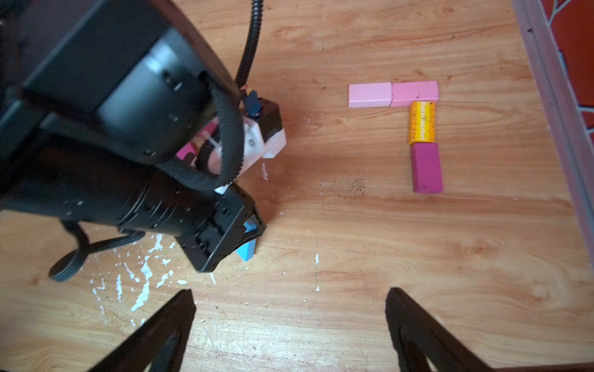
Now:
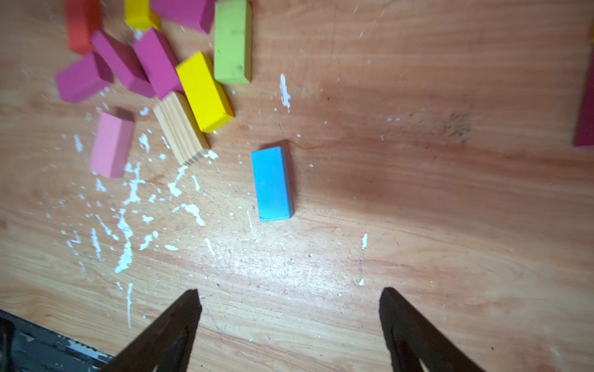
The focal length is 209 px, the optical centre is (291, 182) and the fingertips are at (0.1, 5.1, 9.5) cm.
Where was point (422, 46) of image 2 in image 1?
[335, 147]
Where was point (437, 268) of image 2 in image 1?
[362, 271]
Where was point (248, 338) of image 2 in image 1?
[238, 351]
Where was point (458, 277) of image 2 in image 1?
[374, 275]
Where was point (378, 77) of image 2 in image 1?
[315, 162]
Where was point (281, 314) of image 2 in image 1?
[263, 324]
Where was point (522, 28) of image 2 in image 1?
[378, 139]
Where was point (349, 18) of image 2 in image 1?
[297, 135]
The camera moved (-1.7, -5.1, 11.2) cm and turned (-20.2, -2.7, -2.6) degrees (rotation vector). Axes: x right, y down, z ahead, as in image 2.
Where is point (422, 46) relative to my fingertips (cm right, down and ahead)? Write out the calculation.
Match in image 1: (335, 147)
Lens distortion: small
Corrected for the turn = (335, 147) rotated by (20.2, 2.7, 2.6) degrees = (356, 64)
Disparity in x = 356 − 422 = -66 px
Pixels from centre = 356 − 291 = 65 px
Depth = (focal length × move right − pixels from centre × move ahead) / disparity = (209 × (-1.7) − 65 × 11.2) / (-66) = (-355.3 − 728) / (-66) = -1083.3 / (-66) = 16.4 cm
Right of the camera ≈ 10.3 cm
Down from the camera ≈ -10.0 cm
Offset = (right, down, depth) − fingertips = (10.3, -10.0, 16.4) − (0.1, 5.1, 9.5) = (10.2, -15.1, 6.9) cm
Between the fingers? no
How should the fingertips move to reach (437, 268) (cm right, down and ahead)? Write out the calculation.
Match in image 1: (362, 271)
Lens distortion: small
Corrected for the turn = (362, 271) rotated by (20.2, 2.7, 2.6) degrees = (365, 196)
Disparity in x = 365 − 437 = -72 px
Pixels from centre = 365 − 291 = 74 px
Depth = (focal length × move right − pixels from centre × move ahead) / disparity = (209 × (-1.7) − 74 × 11.2) / (-72) = (-355.3 − 828.8) / (-72) = -1184.1 / (-72) = 16.4 cm
Right of the camera ≈ 11.6 cm
Down from the camera ≈ 6.3 cm
Offset = (right, down, depth) − fingertips = (11.6, 6.3, 16.4) − (0.1, 5.1, 9.5) = (11.5, 1.2, 6.9) cm
Between the fingers? no
